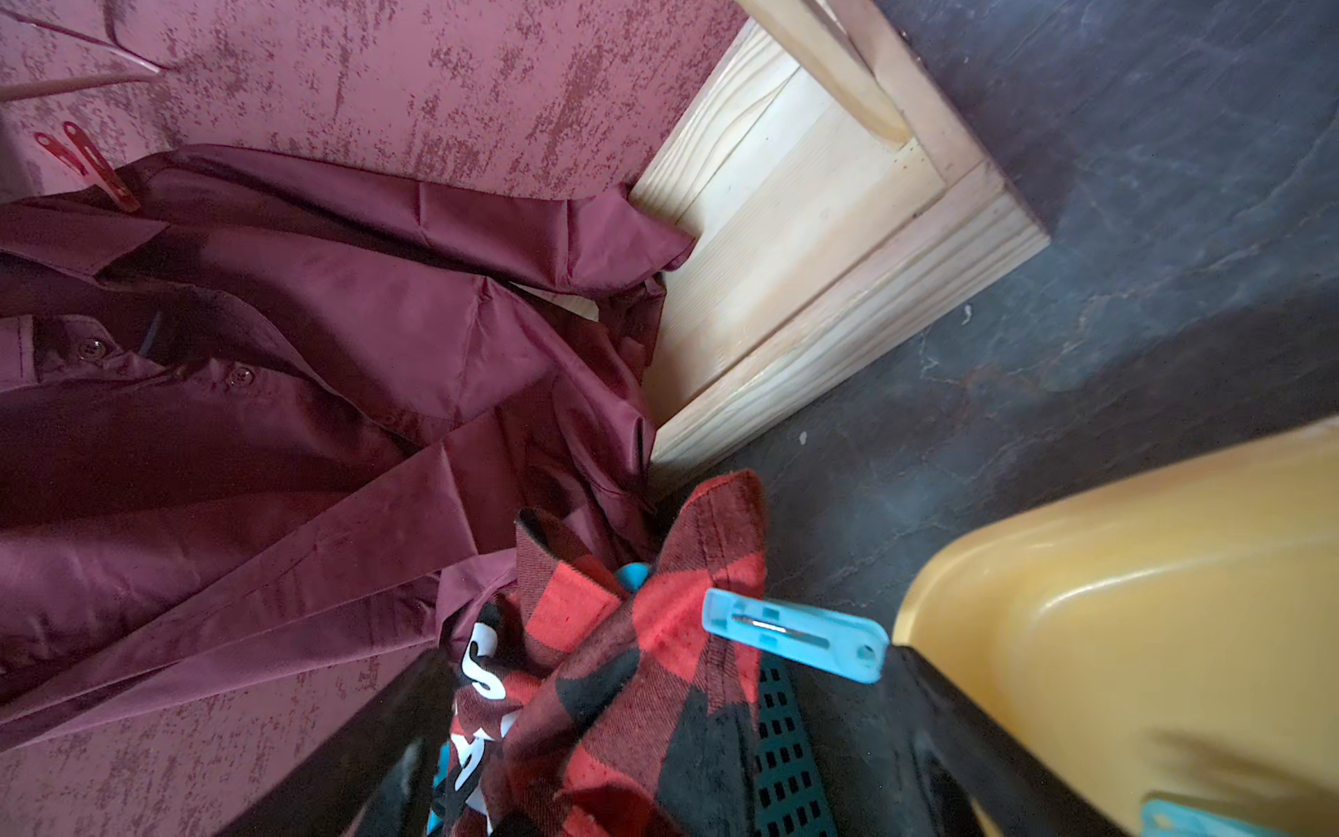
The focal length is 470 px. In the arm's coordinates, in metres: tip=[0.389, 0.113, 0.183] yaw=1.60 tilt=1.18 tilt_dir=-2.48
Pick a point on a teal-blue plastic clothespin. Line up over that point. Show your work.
Teal-blue plastic clothespin: at (732, 614)
Going straight down, the gripper lands at: (973, 650)
Gap right in the image ≈ -0.025 m
Gap up in the image ≈ 0.011 m
Image right, in the arm's axes = (cos(yaw), sin(yaw)) = (cos(1.60), sin(1.60)) = (-0.029, 1.000)
Image up, in the arm's axes = (-sin(yaw), cos(yaw)) = (-1.000, -0.029)
Move = gap right * image right + gap up * image up = -0.025 * (-0.029, 1.000) + 0.011 * (-1.000, -0.029) = (-0.010, -0.025) m
Target = tip + move = (0.389, 0.113) + (-0.010, -0.025) = (0.379, 0.088) m
Distance to move = sqrt((-0.010)^2 + (-0.025)^2) = 0.027 m
Lined up before the move (within 0.02 m)? 0.027 >= 0.02, so no
